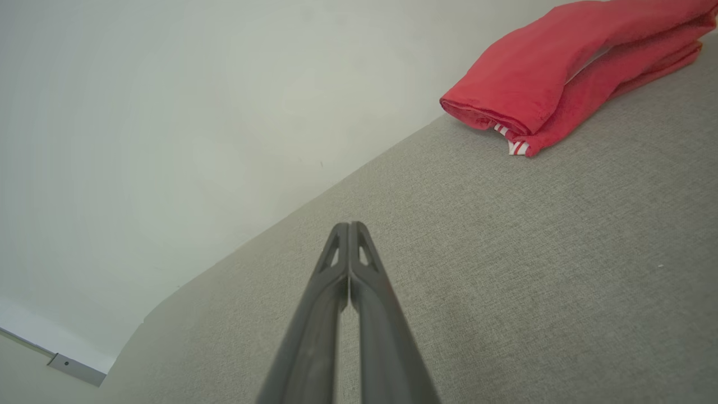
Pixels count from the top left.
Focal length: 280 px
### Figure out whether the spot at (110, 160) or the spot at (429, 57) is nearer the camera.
the spot at (429, 57)

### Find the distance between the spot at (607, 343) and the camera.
around 13.3 centimeters

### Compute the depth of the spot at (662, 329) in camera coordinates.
around 12.4 centimeters

